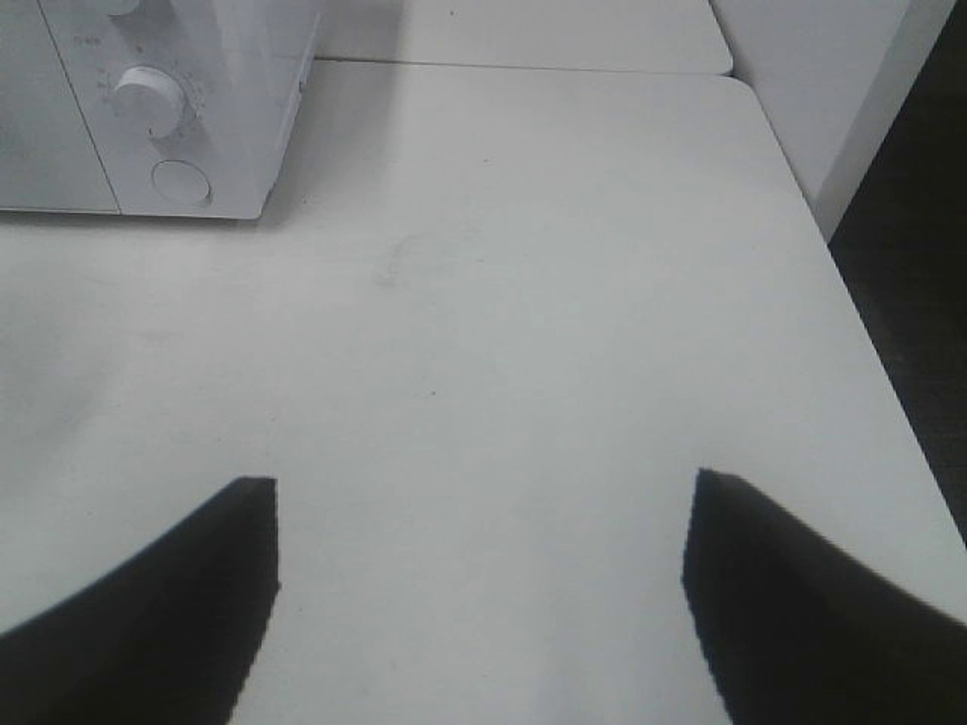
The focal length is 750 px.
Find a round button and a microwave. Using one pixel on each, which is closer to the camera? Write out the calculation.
Round button: at (179, 182), depth ≈ 48.9 cm
Microwave: at (145, 106), depth ≈ 43.1 cm
Compare the depths: 43.1 < 48.9
Answer: microwave
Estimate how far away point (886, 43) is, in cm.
50.1
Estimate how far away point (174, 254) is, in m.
0.512
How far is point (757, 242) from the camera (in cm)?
55.3
